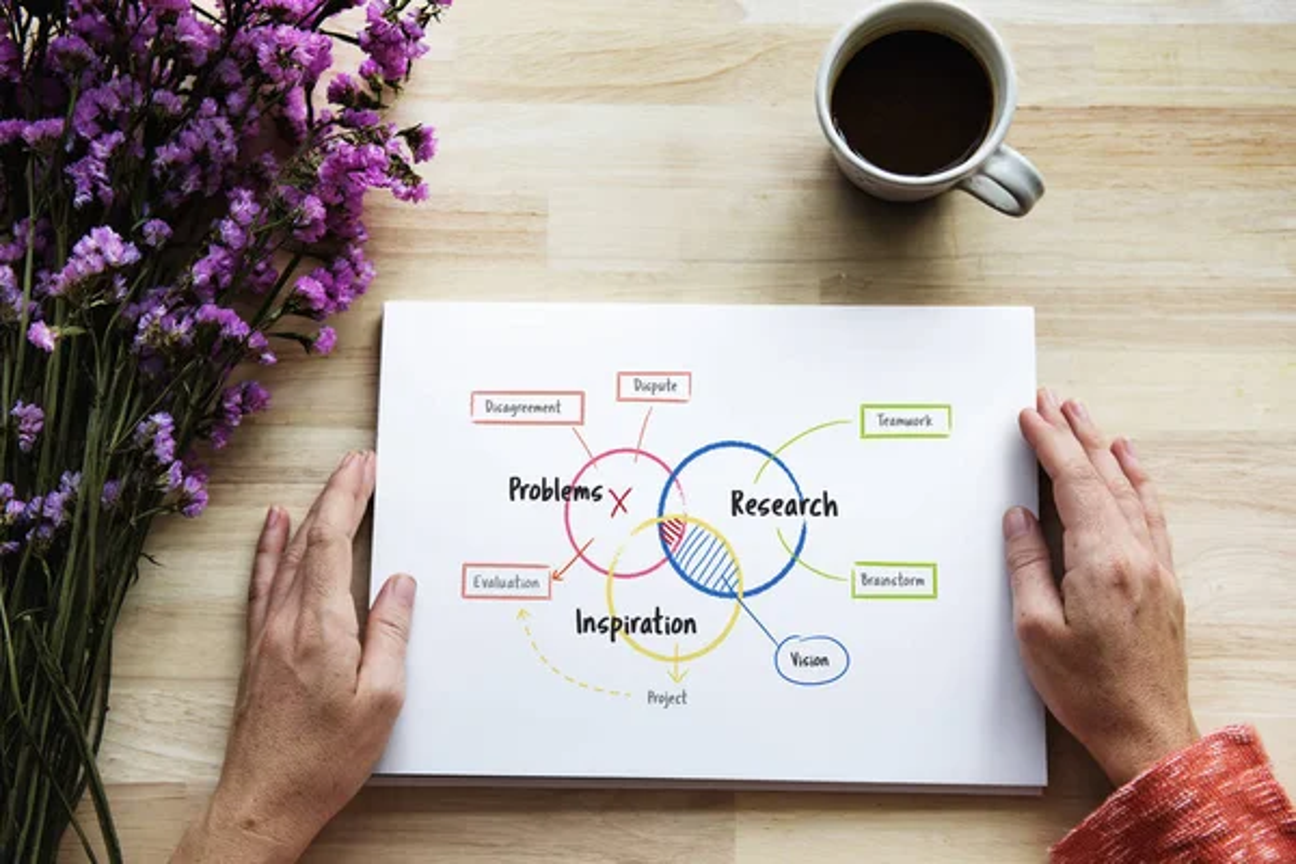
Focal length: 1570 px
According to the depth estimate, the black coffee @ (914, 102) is 68.7 centimetres from the camera.
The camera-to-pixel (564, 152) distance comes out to 74.5 centimetres.
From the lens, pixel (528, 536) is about 72.2 centimetres away.
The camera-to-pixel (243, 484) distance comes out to 73.4 centimetres.
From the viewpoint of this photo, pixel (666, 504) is 72.2 centimetres away.
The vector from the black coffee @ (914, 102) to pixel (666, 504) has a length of 21.1 centimetres.
